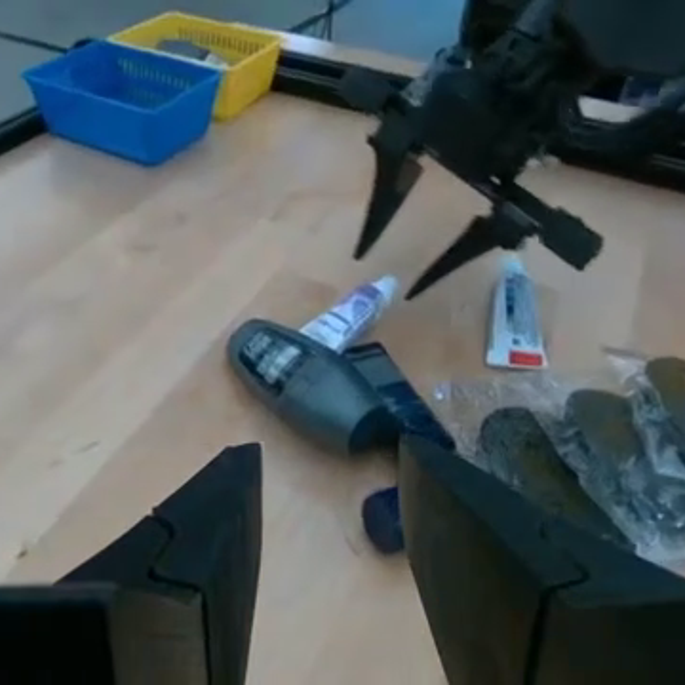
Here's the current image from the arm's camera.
Along the gripper's pointing direction, how far is the fingertip plane from the small white tube at column 337, row 326?
26.3 centimetres
How much left-right adjustment before the fingers are lined up with the small white tube at column 337, row 326?
right 3.0 centimetres
